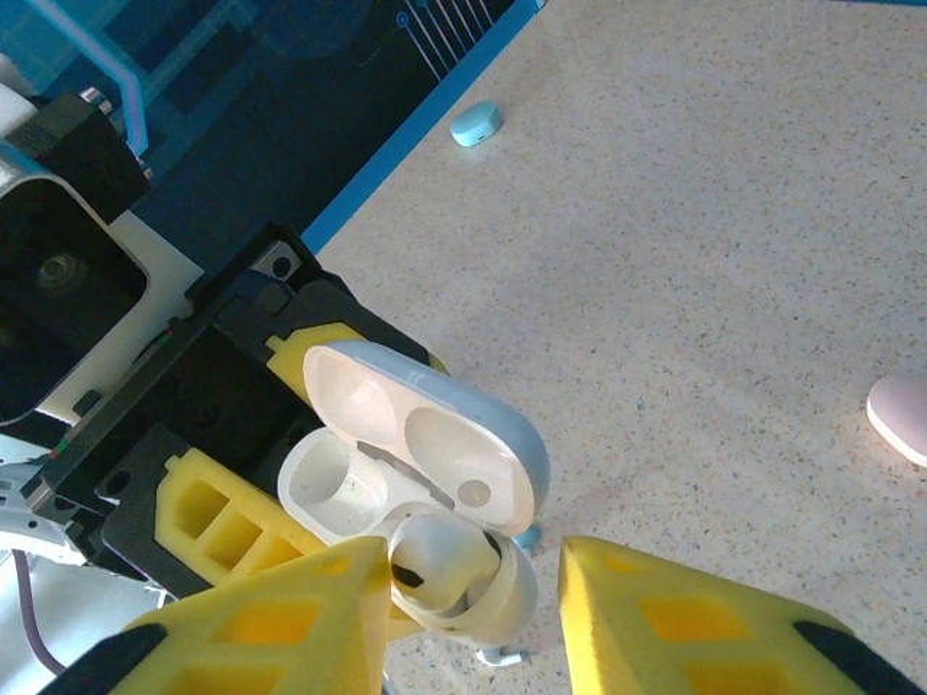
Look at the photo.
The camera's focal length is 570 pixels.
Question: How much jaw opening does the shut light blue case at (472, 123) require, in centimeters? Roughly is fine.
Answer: Roughly 6cm

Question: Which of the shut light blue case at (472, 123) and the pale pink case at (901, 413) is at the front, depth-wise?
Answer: The pale pink case

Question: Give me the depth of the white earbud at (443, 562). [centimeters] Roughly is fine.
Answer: Roughly 9cm

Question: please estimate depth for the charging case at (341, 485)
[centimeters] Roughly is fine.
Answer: Roughly 12cm

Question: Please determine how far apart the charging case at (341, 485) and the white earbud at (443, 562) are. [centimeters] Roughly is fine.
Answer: Roughly 4cm

